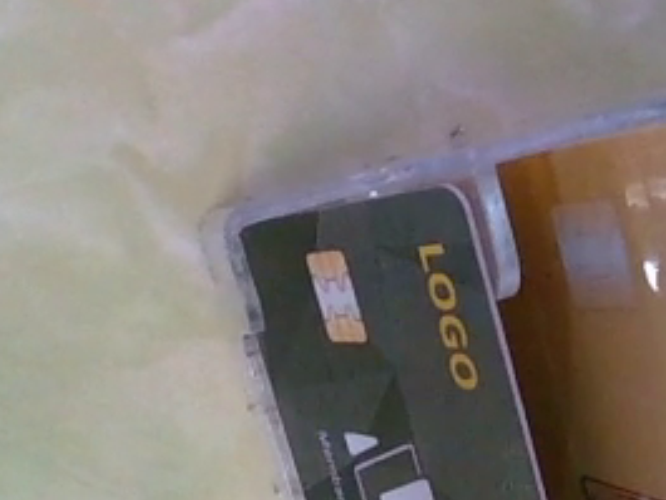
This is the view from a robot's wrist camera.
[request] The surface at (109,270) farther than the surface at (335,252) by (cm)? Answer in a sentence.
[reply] In this image, the surface at (109,270) is behind the surface at (335,252) by roughly 2.8 cm.
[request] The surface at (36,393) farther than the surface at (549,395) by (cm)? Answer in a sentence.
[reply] In this image, the surface at (36,393) is behind the surface at (549,395) by roughly 3.7 cm.
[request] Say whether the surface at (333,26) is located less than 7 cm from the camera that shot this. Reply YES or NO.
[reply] NO
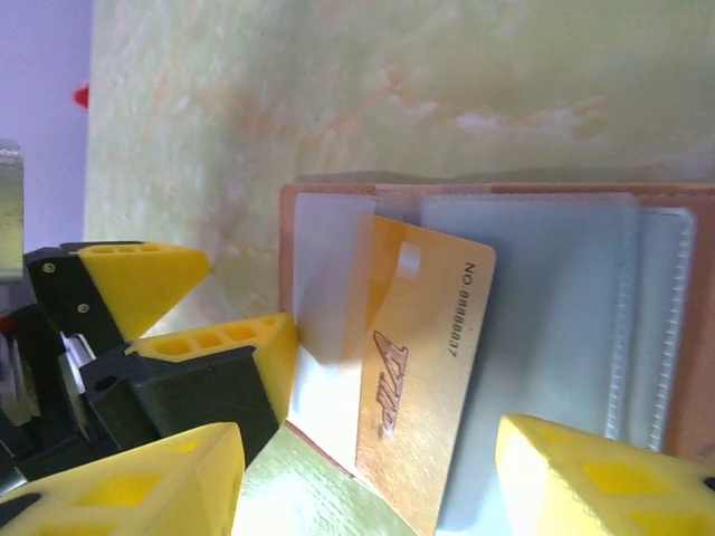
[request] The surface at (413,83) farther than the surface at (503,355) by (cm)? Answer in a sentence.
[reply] In this image, the surface at (413,83) is behind the surface at (503,355) by roughly 2.6 cm.
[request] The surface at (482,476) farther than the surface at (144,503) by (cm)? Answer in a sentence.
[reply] In this image, the surface at (482,476) is behind the surface at (144,503) by roughly 5.8 cm.
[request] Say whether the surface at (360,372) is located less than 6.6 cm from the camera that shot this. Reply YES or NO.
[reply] NO
